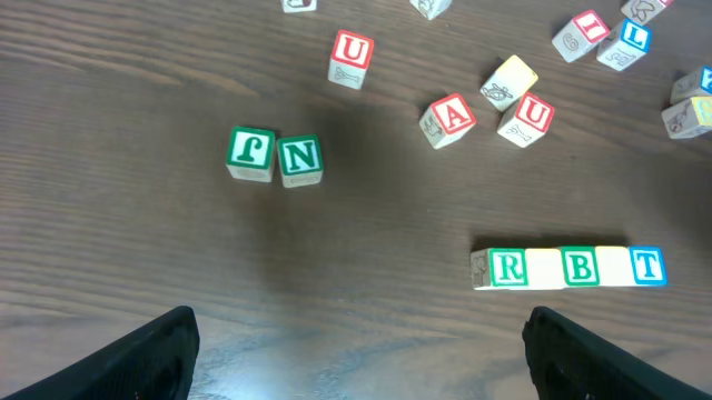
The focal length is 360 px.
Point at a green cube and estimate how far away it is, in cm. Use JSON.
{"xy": [300, 149], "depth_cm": 26.0}
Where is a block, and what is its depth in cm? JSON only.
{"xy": [250, 150], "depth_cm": 25.4}
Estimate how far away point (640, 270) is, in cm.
27.8
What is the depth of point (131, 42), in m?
0.292
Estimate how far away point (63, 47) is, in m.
0.282
